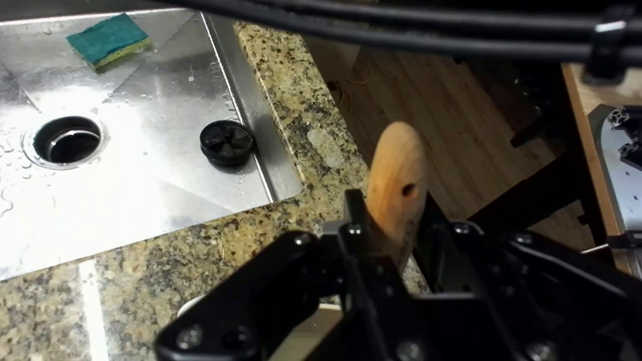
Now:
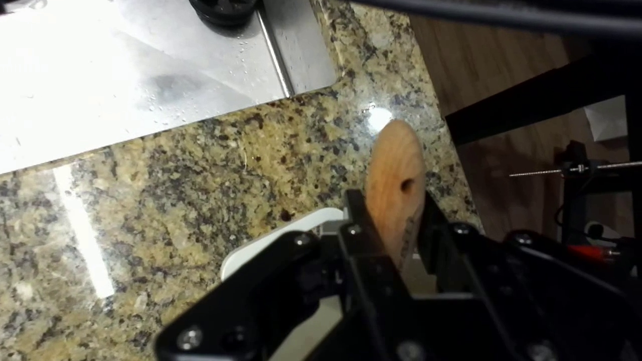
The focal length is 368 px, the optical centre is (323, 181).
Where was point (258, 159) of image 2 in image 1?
[233, 253]
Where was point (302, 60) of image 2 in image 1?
[282, 184]
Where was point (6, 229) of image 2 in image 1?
[35, 310]
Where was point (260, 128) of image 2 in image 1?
[236, 229]
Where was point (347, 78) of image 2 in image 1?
[307, 190]
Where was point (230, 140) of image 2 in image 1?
[212, 239]
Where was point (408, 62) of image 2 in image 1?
[357, 176]
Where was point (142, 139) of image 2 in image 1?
[145, 241]
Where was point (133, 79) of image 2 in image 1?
[154, 208]
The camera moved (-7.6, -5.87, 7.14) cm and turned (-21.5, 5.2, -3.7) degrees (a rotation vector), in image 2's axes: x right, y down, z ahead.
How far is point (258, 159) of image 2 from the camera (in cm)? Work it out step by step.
Same point in image 1: (233, 253)
Lens distortion: small
With the camera's turn undone = (233, 253) rotated by (21.5, -5.2, 3.7) degrees = (196, 106)
Shift in x = 196 − 258 = -62 px
Pixels from centre = 196 − 323 = -127 px
Depth = (focal length × move right − pixels from centre × move ahead) ÷ shift = (368 × (-7.6) − (-127) × 7.14) ÷ (-62) = (-2796.8 − (-906.78)) ÷ (-62) = -1890.02 ÷ (-62) = 30.5 cm
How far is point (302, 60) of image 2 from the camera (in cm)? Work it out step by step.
Same point in image 1: (282, 184)
Lens distortion: small
With the camera's turn undone = (282, 184) rotated by (21.5, -5.2, 3.7) degrees = (248, 34)
Shift in x = 248 − 302 = -54 px
Pixels from centre = 248 − 323 = -75 px
Depth = (focal length × move right − pixels from centre × move ahead) ÷ shift = (368 × (-7.6) − (-75) × 7.14) ÷ (-54) = (-2796.8 − (-535.5)) ÷ (-54) = -2261.3 ÷ (-54) = 41.9 cm
